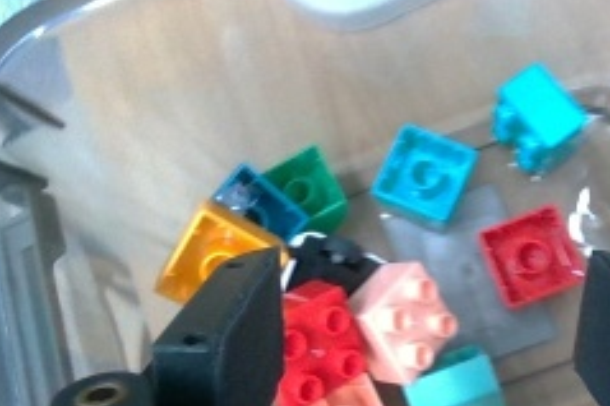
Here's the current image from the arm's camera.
Query: If a robot told to pick up whichever of the red brick at <529, 256> or the cyan brick at <424, 177> is on the right grabbed the wrong one, which did it grab?
Result: The cyan brick
Query: If the yellow brick at <205, 251> were pushed sideways toward the image's nearest edge, would it go right or left?
Result: Left
Query: To put a marker next to the red brick at <529, 256> on the side nearest the yellow brick at <205, 251>, should it go on the right or left of the red brick at <529, 256> in the photo?
Result: Left
